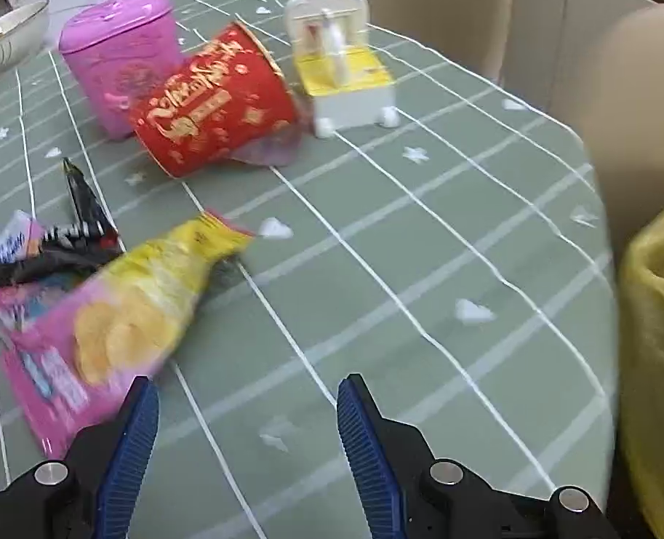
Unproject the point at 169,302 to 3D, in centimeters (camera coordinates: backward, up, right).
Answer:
(-19.1, -1.5, -7.2)

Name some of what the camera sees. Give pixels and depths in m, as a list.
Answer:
- black wrapper [57,252]: 0.206 m
- pink tin [123,56]: 0.246 m
- tipped red paper cup [217,107]: 0.223 m

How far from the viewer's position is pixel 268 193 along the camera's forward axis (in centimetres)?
25.1

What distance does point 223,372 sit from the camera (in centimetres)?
18.5

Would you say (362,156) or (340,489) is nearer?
(340,489)

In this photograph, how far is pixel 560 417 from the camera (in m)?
0.163

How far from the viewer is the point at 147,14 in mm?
235

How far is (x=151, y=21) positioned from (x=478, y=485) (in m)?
0.292

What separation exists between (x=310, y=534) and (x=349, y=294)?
0.349 ft

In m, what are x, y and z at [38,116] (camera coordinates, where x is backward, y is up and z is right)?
(-0.345, 0.151, -0.273)

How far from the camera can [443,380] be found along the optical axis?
177 mm

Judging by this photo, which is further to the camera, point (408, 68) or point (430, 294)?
point (408, 68)

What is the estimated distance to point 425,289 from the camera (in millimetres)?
206

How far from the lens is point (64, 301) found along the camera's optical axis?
0.180m

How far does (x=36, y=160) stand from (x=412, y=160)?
0.288m

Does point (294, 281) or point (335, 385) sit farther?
point (294, 281)

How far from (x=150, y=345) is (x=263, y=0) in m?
0.438

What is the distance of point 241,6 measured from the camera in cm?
44.3
